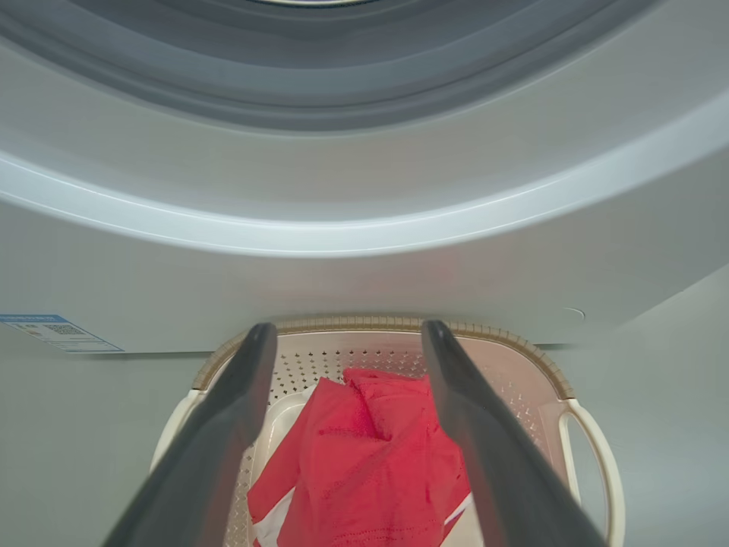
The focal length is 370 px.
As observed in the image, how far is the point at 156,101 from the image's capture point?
0.625ft

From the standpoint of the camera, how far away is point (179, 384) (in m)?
0.33

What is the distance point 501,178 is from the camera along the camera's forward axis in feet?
0.73

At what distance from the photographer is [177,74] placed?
0.18 meters

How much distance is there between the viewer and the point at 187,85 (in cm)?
18.7

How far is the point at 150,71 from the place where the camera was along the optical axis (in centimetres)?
17.9

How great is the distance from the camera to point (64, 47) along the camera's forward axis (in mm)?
164

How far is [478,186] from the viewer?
0.23 m

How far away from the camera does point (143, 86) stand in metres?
0.18
